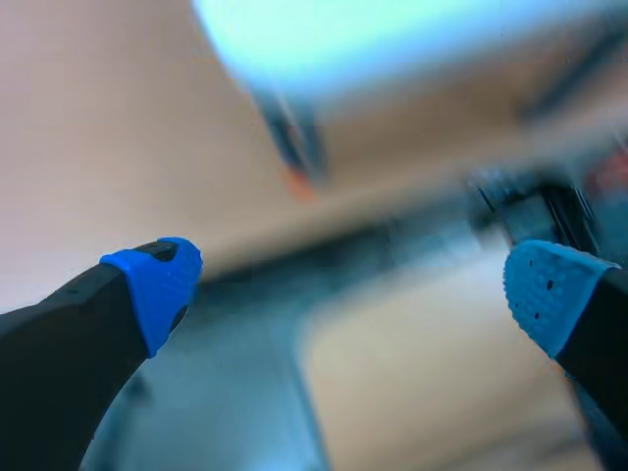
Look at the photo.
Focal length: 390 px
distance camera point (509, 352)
0.365 m
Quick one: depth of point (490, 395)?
0.363 m
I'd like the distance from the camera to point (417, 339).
0.379 m
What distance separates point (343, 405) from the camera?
0.378 m
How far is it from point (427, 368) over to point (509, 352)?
0.079 m
